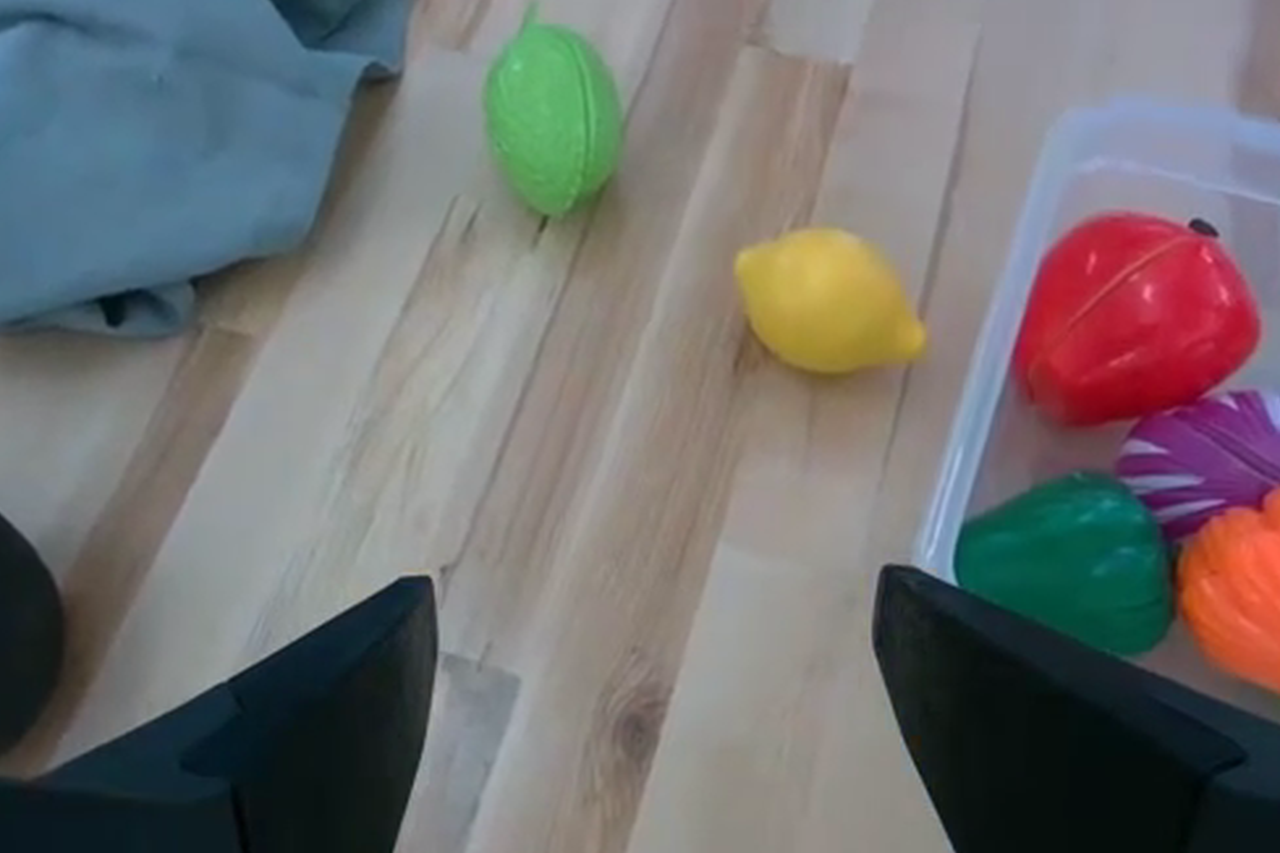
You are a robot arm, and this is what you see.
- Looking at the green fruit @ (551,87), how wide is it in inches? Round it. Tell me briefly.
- I'd say 2 in.
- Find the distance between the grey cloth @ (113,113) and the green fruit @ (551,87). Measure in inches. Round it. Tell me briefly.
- Somewhere around 6 in.
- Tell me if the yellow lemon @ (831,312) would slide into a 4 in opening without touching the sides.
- yes
